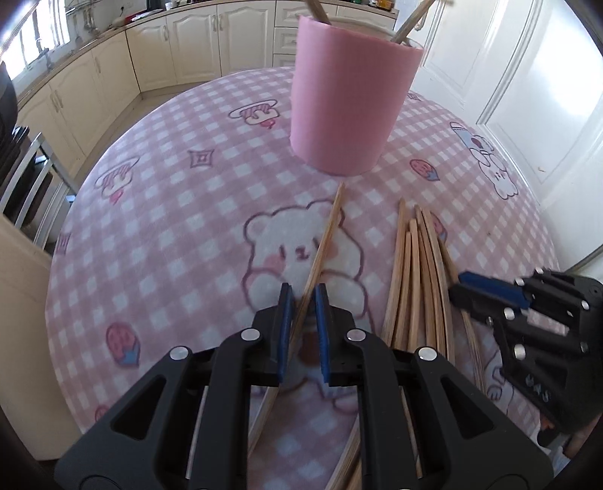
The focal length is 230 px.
the bench at [181, 234] camera depth: 13.8 centimeters
the lone chopstick at [326, 234] camera depth: 14.7 centimeters
the surface at [322, 313] camera depth: 9.5 centimeters
the surface at [362, 260] camera depth: 14.2 centimeters
